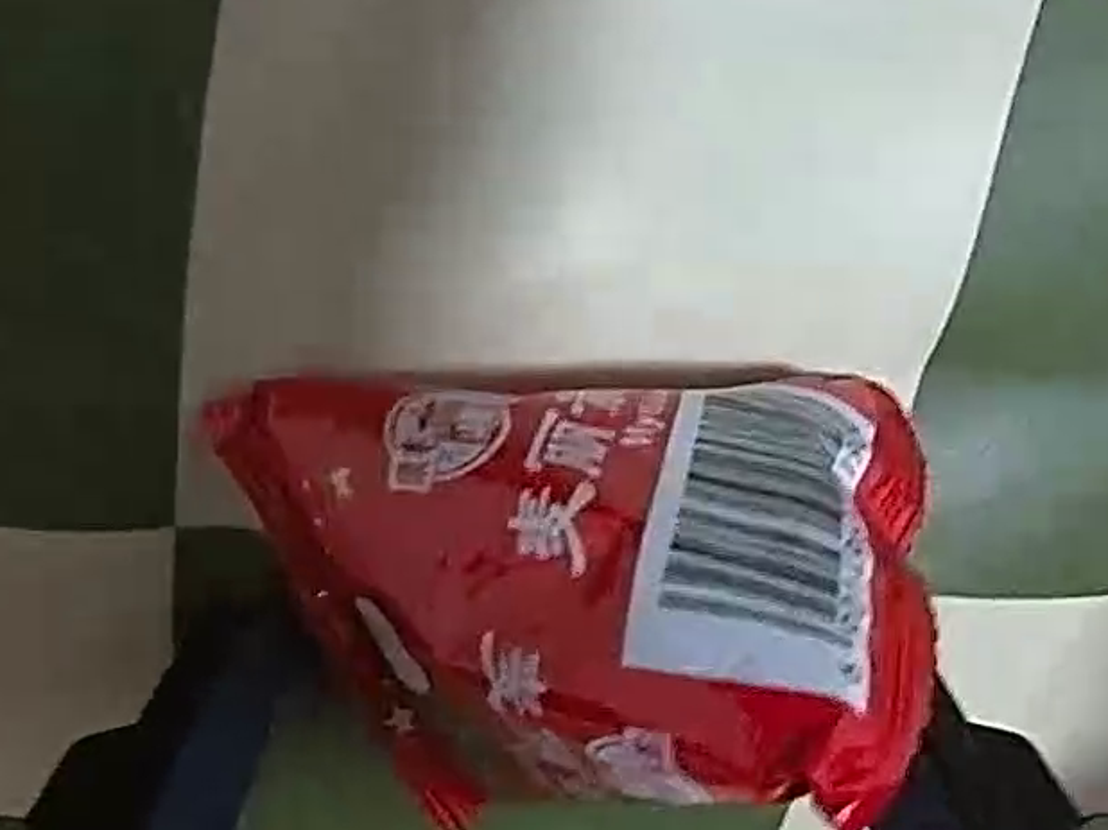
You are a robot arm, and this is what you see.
For the red snack packet @ x=601, y=583, the width is 36 millimetres.
